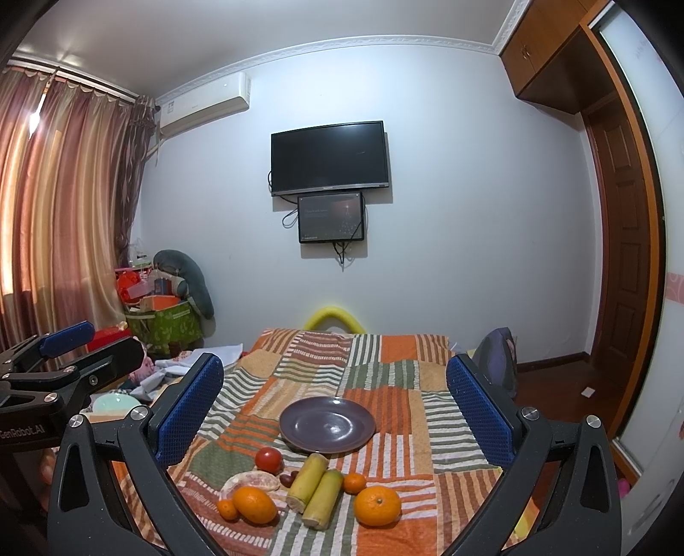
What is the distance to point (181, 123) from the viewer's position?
1.592 m

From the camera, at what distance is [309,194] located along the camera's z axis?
1.531 metres

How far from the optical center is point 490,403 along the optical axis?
0.238ft

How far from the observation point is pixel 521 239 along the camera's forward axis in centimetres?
139.1

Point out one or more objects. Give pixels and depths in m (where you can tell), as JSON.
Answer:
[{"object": "empty purple plate", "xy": [328, 423], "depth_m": 0.497}, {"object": "red tomato", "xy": [269, 460], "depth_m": 0.353}, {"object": "pale green bowl", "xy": [113, 404]}]

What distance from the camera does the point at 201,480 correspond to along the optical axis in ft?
0.961

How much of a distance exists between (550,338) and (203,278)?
2.563 metres

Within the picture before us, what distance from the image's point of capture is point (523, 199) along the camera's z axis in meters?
1.347

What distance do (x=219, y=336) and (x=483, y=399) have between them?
202.1 cm

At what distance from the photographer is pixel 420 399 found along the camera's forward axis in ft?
1.882

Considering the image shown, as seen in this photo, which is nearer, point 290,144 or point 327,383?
point 327,383

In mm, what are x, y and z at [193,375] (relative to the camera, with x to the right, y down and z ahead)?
(-54, 35, 87)

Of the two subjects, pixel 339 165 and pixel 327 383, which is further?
pixel 339 165

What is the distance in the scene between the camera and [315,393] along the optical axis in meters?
0.627

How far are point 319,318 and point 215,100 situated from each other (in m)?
1.755

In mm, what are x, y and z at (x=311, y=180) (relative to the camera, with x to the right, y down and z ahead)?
(-135, -618, 1497)

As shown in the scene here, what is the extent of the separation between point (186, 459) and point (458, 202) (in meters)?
1.701

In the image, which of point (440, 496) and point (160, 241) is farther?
point (160, 241)
